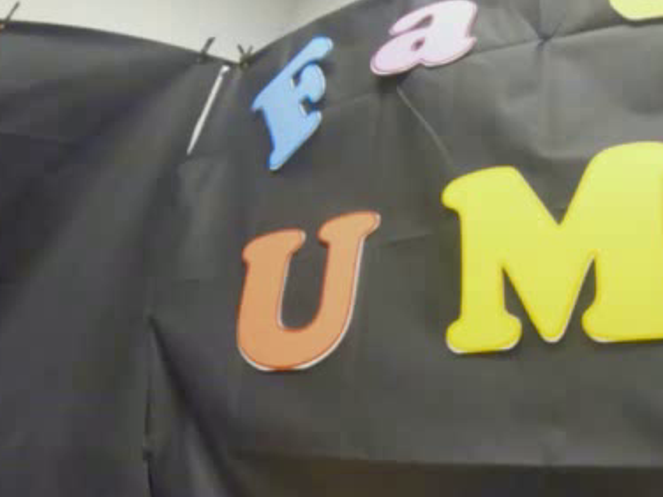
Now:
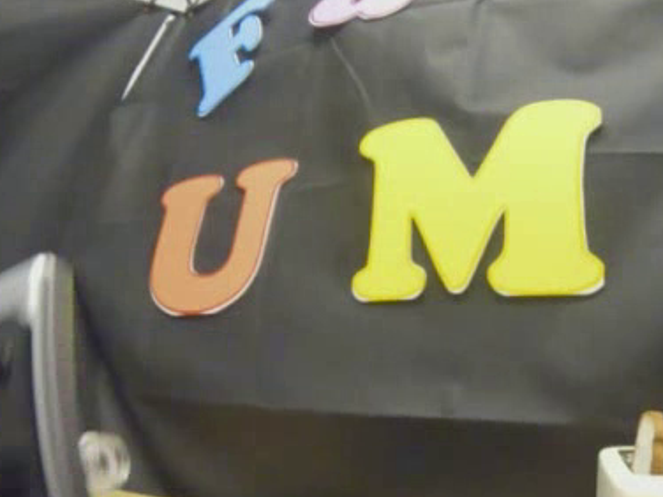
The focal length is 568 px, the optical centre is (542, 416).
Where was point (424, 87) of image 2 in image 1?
[500, 135]
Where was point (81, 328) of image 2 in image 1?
[170, 385]
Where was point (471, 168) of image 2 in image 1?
[557, 215]
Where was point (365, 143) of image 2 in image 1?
[448, 194]
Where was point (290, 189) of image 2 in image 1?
[374, 242]
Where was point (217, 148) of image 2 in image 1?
[295, 202]
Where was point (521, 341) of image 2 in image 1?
[619, 385]
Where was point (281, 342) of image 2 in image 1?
[379, 393]
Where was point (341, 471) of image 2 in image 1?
out of view
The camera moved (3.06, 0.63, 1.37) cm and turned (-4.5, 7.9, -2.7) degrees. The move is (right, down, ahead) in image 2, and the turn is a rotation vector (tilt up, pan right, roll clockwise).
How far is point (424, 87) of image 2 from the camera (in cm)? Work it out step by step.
Match in image 1: (500, 135)
Lens distortion: too large to triangulate
Depth by eye ≈ 70.0 cm
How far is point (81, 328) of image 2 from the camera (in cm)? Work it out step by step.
Match in image 1: (170, 385)
Lens distortion: too large to triangulate
Depth by eye ≈ 85.1 cm
